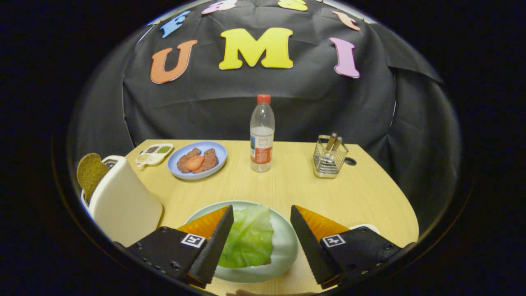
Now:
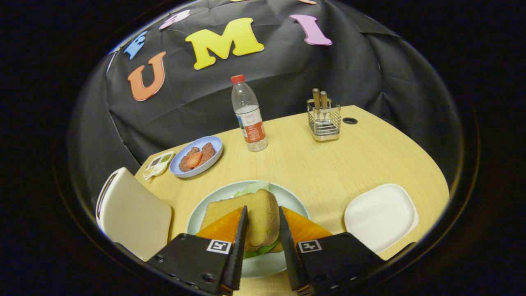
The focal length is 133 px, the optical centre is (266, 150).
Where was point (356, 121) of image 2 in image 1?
[355, 163]
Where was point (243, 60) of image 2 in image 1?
[268, 73]
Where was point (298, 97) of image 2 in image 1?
[309, 125]
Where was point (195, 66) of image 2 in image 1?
[220, 65]
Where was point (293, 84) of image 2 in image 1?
[308, 110]
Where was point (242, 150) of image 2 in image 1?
[244, 167]
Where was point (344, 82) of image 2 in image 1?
[355, 118]
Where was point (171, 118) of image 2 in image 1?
[180, 110]
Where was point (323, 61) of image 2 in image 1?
[343, 93]
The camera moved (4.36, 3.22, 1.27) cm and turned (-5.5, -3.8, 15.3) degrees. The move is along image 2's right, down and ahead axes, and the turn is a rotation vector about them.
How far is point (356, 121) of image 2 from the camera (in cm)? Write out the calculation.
Match in image 1: (355, 163)
Lens distortion: too large to triangulate
Depth by eye ≈ 44.1 cm
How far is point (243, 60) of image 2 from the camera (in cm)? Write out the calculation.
Match in image 1: (268, 73)
Lens distortion: too large to triangulate
Depth by eye ≈ 48.1 cm
